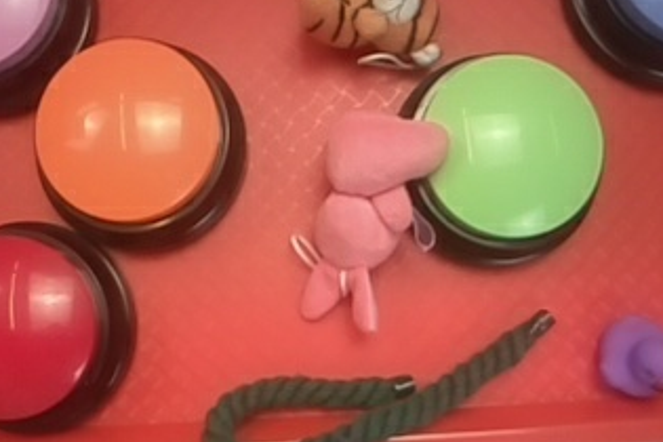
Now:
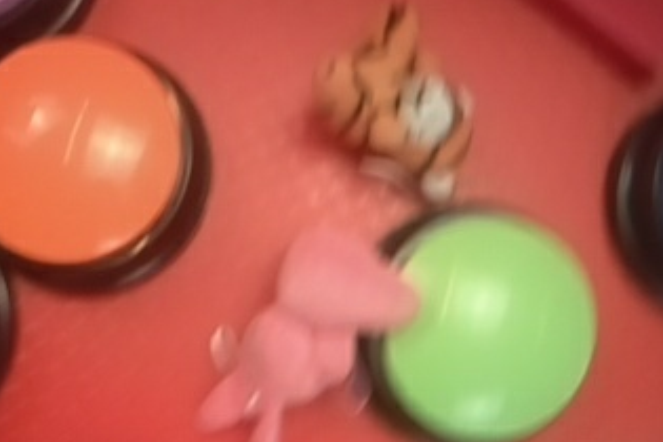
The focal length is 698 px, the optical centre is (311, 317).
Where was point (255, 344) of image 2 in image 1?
[329, 228]
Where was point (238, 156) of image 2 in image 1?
[258, 95]
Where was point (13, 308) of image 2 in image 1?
[123, 280]
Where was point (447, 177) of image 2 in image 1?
[432, 49]
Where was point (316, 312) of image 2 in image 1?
[368, 185]
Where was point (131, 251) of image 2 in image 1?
[204, 192]
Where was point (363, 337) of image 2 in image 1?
[413, 193]
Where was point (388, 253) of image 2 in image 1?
[406, 121]
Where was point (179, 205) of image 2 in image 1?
[228, 143]
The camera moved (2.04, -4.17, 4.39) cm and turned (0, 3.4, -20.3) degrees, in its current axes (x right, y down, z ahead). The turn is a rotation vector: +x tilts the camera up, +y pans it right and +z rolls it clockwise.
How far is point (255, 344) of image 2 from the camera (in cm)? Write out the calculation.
In image 1: (329, 228)
Lens distortion: small
Without the rotation = (329, 228) rotated by (0, -3.4, 20.3) degrees = (318, 233)
Shift in y = 233 - 344 = -111 px
Pixels from centre = 233 - 317 = -84 px
Depth = (focal length * move down - pixels from centre * move ahead) / shift = (698 * (-4.17) - (-84) * 4.39) / (-111) = (-2910.66 - (-368.76)) / (-111) = -2541.9 / (-111) = 22.9 cm
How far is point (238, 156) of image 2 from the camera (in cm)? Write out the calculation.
In image 1: (258, 95)
Lens distortion: small
Without the rotation = (258, 95) rotated by (0, -3.4, 20.3) degrees = (298, 82)
Shift in y = 82 - 156 = -74 px
Pixels from centre = 82 - 317 = -235 px
Depth = (focal length * move down - pixels from centre * move ahead) / shift = (698 * (-4.17) - (-235) * 4.39) / (-74) = (-2910.66 - (-1031.65)) / (-74) = -1879.01 / (-74) = 25.4 cm
